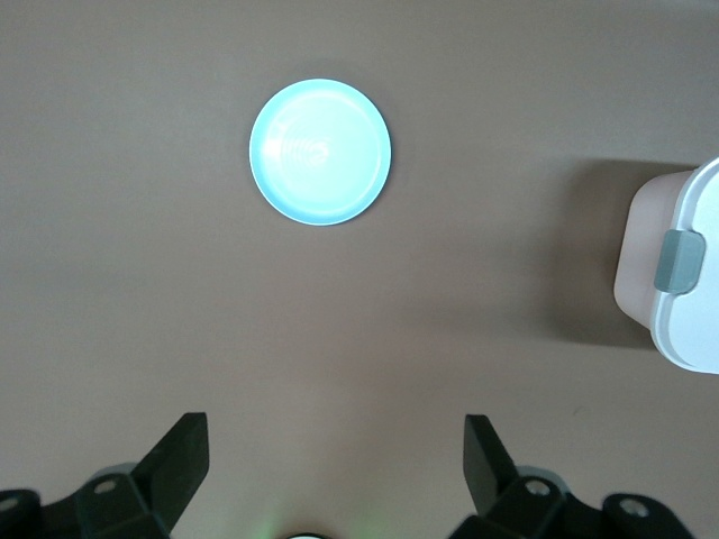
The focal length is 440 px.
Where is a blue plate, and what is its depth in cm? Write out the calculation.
Position in the image: (320, 151)
Opposite edges: (320, 80), (320, 225)
Size in the image = 225 - 80 = 145 px
Actual size: about 18.5 cm
Distance from the camera = focal length * actual size / size in the image = 440 * 18.5 / 145 = 56.1 cm
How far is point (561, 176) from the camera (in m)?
0.577
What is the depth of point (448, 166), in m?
0.580
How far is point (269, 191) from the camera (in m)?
0.583
